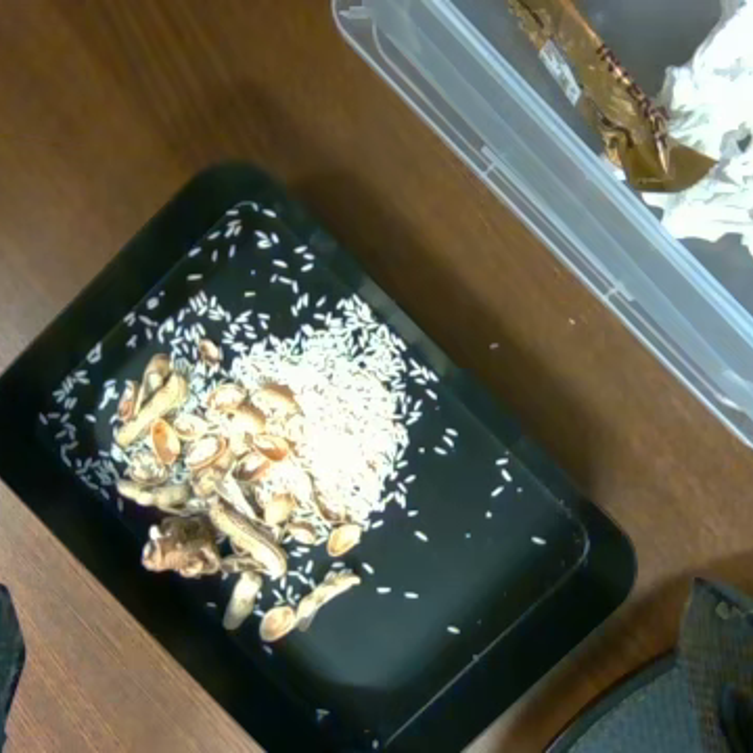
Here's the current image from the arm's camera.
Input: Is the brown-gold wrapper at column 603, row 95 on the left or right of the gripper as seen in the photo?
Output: It's right for the brown-gold wrapper at column 603, row 95.
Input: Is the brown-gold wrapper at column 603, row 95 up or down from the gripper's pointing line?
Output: The gripper should go up.
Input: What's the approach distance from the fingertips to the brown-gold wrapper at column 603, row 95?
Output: I'd say 9.9 inches.
